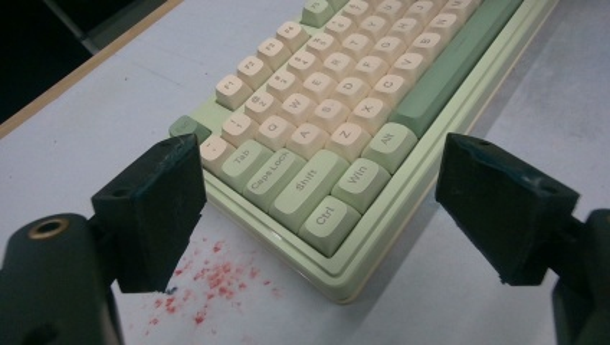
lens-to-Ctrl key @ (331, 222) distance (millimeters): 128
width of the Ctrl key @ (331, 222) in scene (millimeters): 22
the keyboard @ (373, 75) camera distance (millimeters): 170
